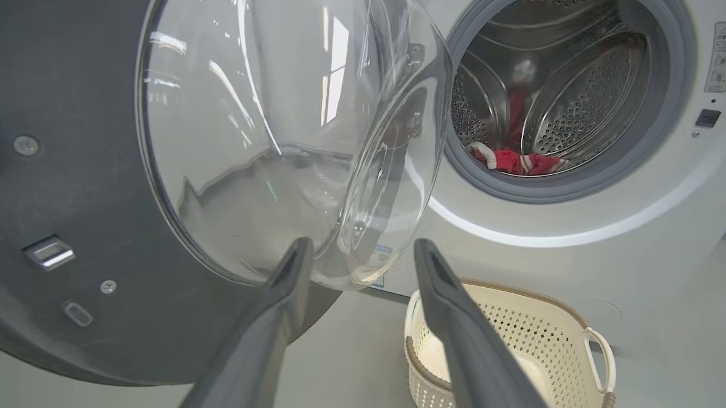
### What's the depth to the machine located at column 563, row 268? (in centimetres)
47.3 cm.

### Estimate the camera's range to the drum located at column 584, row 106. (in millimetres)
632 mm.

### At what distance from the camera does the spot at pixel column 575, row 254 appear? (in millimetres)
455 mm.

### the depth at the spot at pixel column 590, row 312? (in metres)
0.496 m.

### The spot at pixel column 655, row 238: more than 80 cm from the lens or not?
No.

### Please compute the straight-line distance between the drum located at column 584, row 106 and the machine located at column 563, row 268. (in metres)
0.387 m.

